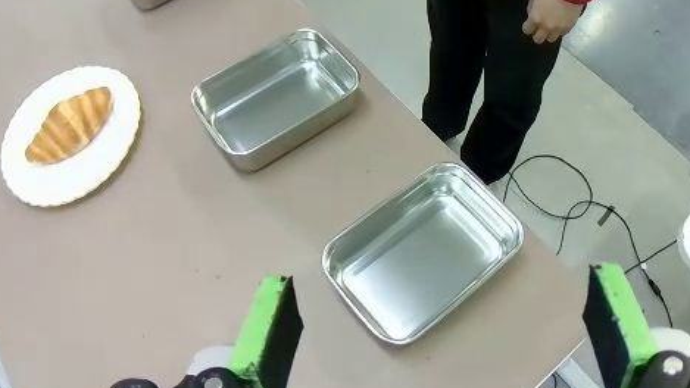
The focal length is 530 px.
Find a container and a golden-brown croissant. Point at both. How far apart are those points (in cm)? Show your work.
Container: pixel (421, 252), depth ≈ 56.5 cm
Golden-brown croissant: pixel (71, 125), depth ≈ 58.1 cm
Offset in the image plane ≈ 46.6 cm
Depth offset = 58.1 − 56.5 = 1.6 cm
Distance = √(offset in the image plane² + depth offset²) = √(46.6² + 1.6²) = 46.6 cm
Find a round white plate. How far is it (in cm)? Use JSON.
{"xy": [41, 185], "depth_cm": 55.7}
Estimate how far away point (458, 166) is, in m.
0.564
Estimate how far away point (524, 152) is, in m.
1.732
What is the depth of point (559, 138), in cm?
177.4
